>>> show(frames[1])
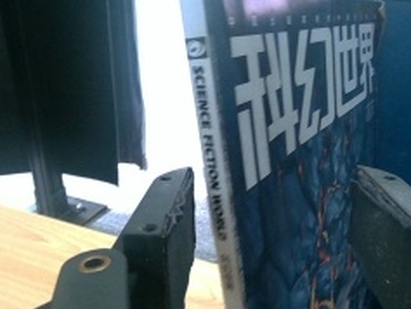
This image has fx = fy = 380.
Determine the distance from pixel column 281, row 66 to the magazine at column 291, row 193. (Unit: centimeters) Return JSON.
{"estimate_cm": 4.3}
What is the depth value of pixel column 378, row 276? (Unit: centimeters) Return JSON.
{"estimate_cm": 8.3}
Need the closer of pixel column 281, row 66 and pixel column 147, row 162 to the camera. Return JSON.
{"estimate": "pixel column 281, row 66"}
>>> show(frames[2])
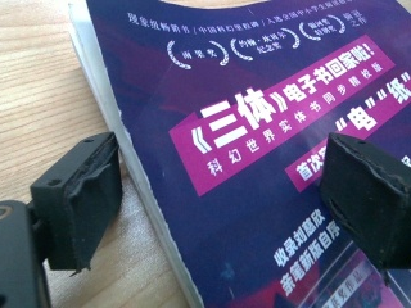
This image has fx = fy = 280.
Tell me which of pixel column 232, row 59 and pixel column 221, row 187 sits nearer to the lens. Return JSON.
{"estimate": "pixel column 221, row 187"}
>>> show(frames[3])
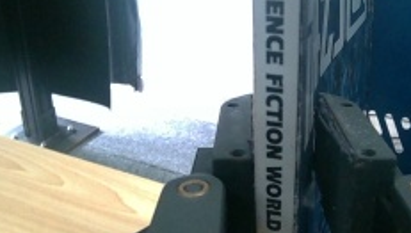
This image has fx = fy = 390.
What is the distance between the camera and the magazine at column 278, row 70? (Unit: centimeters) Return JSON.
{"estimate_cm": 6.7}
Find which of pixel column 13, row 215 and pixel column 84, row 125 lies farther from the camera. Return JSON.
{"estimate": "pixel column 84, row 125"}
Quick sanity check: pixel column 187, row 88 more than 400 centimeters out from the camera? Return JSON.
{"estimate": false}
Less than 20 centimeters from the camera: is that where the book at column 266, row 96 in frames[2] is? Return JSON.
{"estimate": true}
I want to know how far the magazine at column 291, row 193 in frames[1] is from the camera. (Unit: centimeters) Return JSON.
{"estimate_cm": 12.9}
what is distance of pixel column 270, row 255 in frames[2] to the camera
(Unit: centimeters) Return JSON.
{"estimate_cm": 8.6}
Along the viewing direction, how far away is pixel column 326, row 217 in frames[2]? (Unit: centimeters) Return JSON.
{"estimate_cm": 9.3}
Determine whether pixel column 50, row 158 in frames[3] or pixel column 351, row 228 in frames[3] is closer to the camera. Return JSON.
{"estimate": "pixel column 351, row 228 in frames[3]"}
